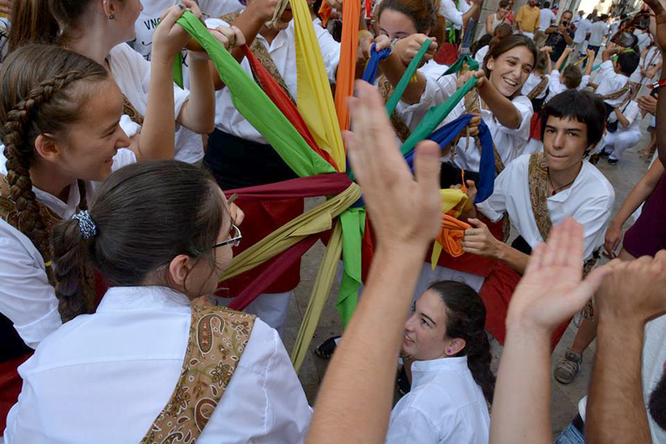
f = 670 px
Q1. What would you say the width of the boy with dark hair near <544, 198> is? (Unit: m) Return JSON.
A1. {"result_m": 0.45}

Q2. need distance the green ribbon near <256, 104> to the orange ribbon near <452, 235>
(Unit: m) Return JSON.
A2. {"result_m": 0.65}

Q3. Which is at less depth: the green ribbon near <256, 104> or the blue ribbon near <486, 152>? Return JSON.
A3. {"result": "green ribbon"}

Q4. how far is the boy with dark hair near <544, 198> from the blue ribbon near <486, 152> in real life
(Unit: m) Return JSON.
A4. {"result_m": 0.34}

